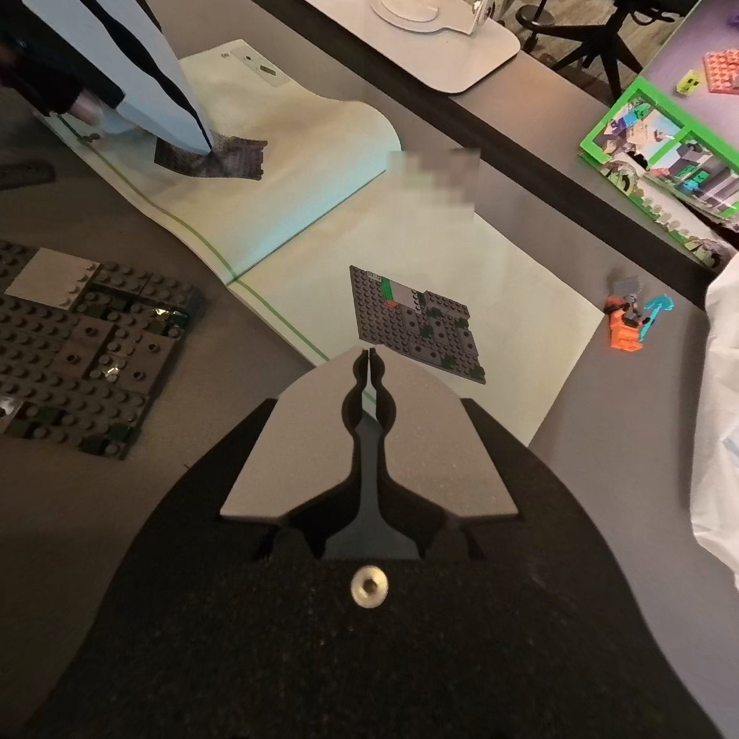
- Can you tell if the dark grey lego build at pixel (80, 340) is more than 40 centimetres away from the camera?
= no
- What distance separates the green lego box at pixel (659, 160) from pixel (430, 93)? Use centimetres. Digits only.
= 20.6
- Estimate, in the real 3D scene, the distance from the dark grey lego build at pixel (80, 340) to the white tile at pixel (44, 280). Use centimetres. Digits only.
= 4.3
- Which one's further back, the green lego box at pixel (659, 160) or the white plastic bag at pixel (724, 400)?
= green lego box
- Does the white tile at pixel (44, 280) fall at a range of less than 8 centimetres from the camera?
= no
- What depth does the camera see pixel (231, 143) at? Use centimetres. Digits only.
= 21.9
